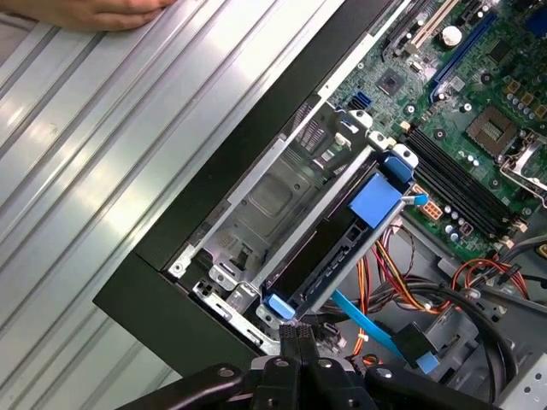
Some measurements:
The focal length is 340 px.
Q1. Say the depth of pixel (58,20). Measure in cm. A rough figure will do. Tell me briefly.
A1. 34 centimeters.

Q2. Quick check: how far is pixel (401,284) from the disk at (329,249) (cm)? A rough figure will do. Tell me briefly.
A2. About 11 centimeters apart.

Q3. How far is it from pixel (126,217) over to pixel (361,147) (cm)? A rough figure will do. Answer in a sentence.
A3. They're about 26 centimeters apart.

Q4. Check: the disk at (329,249) nearer than 10 centimeters to camera? Write 1 for yes and 0 for no.
A4. 0

Q5. Pixel (401,284): more than 62 centimeters from the lens or not? Write 1 for yes and 0 for no.
A5. 0

Q6. Which sits further from the lens, pixel (361,147) or pixel (126,217)? Tell me briefly.
A6. Farther: pixel (126,217)

Q7. From the viewpoint of this shot, is pixel (144,260) under 40 centimeters away? Write 1 for yes and 0 for no.
A7. 1

Q8. which is nearer, pixel (323,73) or pixel (88,151)
Tell me briefly.
A8. Looks like pixel (323,73).

